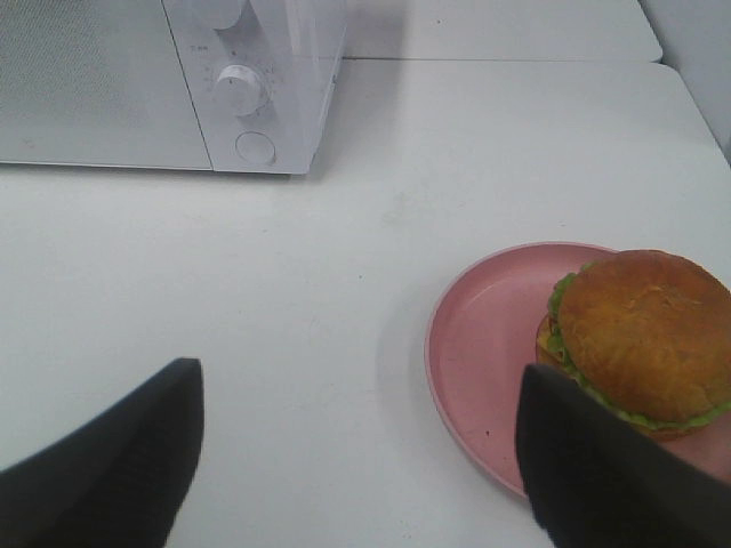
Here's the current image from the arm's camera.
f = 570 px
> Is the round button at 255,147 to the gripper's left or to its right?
Left.
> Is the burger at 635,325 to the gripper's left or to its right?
Right.
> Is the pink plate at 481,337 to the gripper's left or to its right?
Right.
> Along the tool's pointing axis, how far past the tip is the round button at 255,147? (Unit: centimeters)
40.5 cm.
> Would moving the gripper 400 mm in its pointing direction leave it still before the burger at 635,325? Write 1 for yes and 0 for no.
0
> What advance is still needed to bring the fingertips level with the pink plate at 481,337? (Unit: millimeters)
256 mm.
